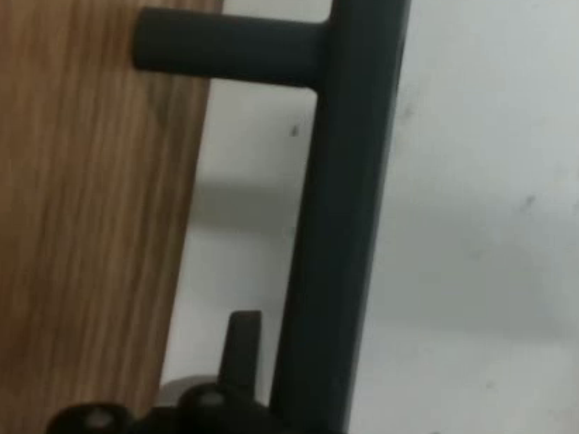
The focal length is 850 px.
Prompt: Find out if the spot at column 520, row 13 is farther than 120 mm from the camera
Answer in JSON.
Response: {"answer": true}

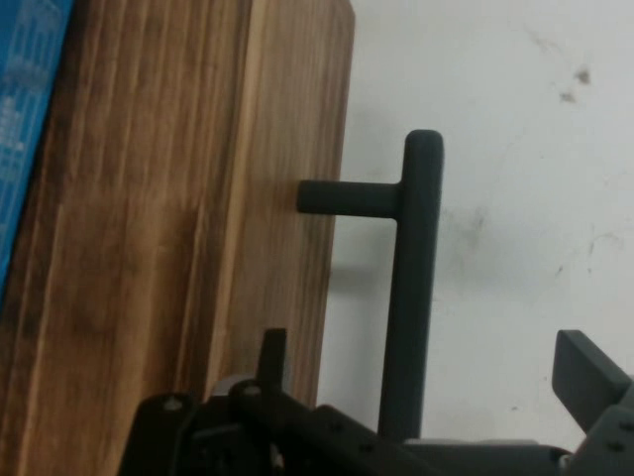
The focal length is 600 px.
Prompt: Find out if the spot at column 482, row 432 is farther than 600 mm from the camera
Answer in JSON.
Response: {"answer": false}

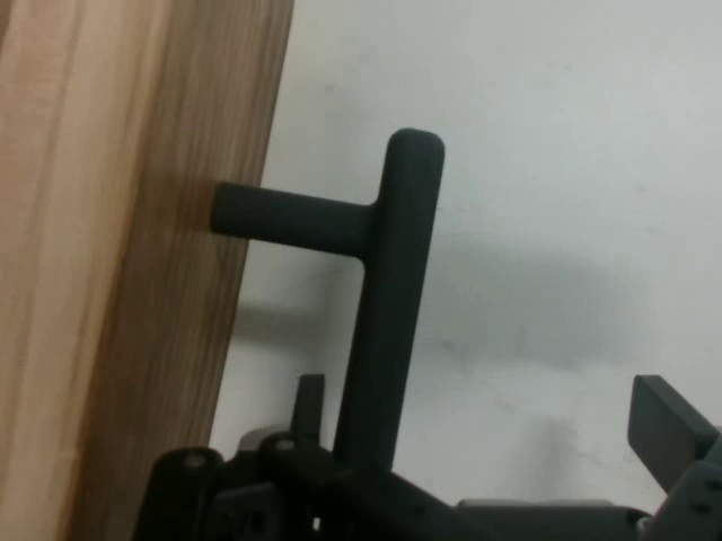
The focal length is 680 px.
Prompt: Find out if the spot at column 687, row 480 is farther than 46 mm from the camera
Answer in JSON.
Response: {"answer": true}

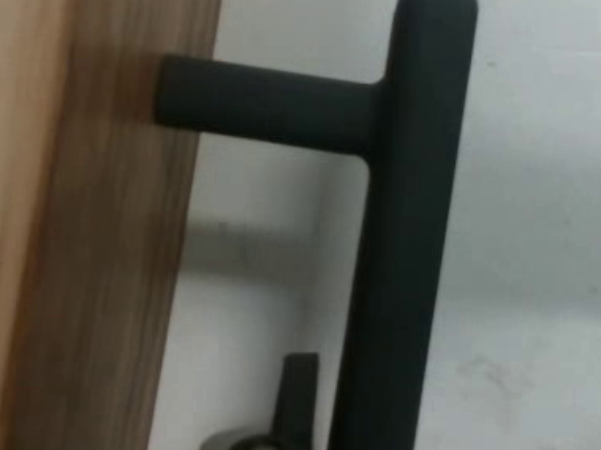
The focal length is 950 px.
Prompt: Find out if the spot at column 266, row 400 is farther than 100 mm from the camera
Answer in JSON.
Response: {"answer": true}

